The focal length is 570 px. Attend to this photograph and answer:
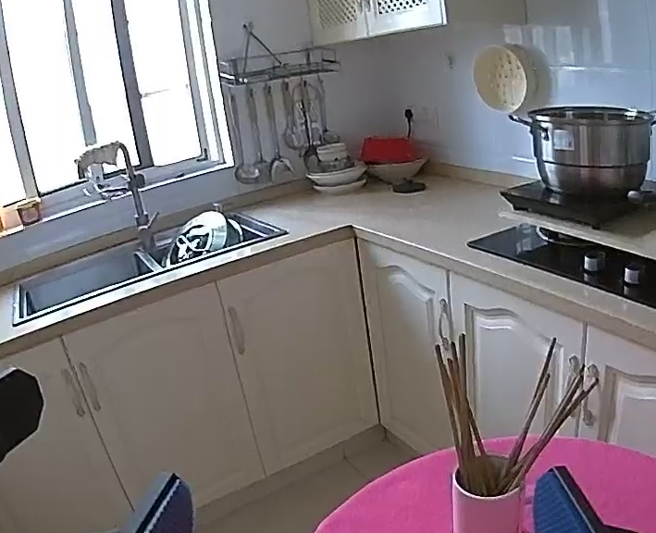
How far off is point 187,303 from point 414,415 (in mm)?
742

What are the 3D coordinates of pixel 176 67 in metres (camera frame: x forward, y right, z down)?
(1.939, -0.552, -0.730)

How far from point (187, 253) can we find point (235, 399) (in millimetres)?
443

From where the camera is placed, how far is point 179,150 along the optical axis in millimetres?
2010

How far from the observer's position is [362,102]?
2160 mm

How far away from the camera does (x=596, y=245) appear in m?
1.130

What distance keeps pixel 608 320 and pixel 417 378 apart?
0.738 meters

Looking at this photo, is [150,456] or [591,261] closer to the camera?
[591,261]

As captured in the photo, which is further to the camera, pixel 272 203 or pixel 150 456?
pixel 272 203

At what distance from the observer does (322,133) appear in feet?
6.976

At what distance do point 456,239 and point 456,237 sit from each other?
0.018 meters

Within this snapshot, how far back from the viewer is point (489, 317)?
48.08 inches

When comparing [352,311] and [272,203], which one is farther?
[272,203]

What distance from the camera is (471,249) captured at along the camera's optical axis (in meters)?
1.290

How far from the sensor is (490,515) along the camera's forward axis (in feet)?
1.757

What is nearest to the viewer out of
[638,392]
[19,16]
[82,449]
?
[638,392]

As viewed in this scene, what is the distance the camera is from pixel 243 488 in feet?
5.399

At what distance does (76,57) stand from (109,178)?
1.469 feet

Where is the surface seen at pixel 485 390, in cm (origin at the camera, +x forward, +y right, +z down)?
(130.5, 37.5, 29.4)

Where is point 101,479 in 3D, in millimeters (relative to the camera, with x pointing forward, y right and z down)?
(1397, -631, 566)

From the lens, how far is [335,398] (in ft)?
5.711

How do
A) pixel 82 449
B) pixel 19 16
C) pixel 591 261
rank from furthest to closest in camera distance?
pixel 19 16 > pixel 82 449 > pixel 591 261

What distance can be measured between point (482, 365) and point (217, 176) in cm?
114.9
